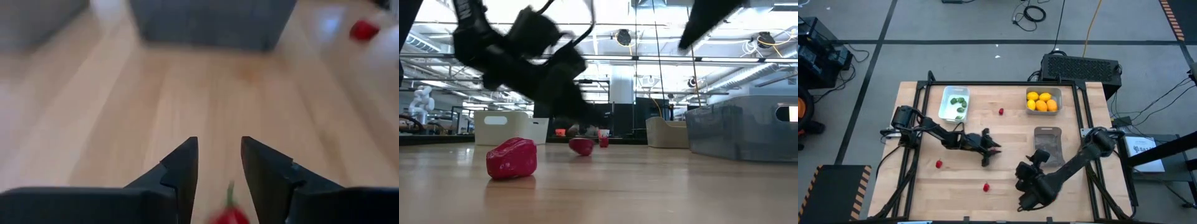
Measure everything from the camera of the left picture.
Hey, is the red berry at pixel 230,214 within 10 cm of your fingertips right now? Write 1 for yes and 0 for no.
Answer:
1
